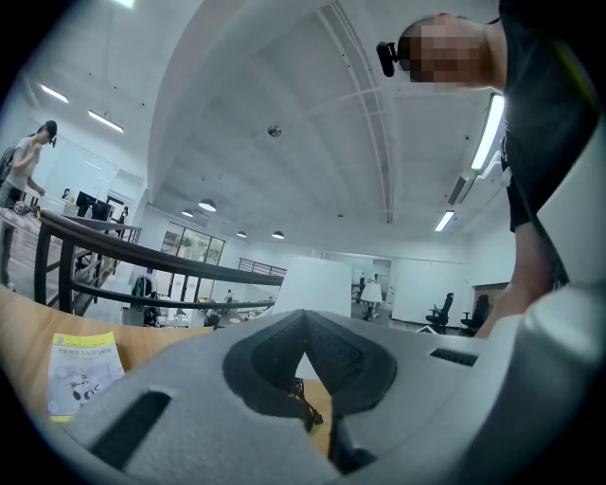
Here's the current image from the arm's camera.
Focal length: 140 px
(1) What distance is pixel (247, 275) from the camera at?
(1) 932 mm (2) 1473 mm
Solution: 1
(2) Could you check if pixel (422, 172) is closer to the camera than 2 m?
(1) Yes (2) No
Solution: 2
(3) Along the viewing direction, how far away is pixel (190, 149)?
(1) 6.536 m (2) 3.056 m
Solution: 2
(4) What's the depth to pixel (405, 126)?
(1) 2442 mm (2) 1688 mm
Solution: 2
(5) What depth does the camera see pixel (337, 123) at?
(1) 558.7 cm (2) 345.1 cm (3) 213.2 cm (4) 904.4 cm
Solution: 3
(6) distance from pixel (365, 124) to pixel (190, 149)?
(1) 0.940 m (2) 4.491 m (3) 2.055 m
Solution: 2
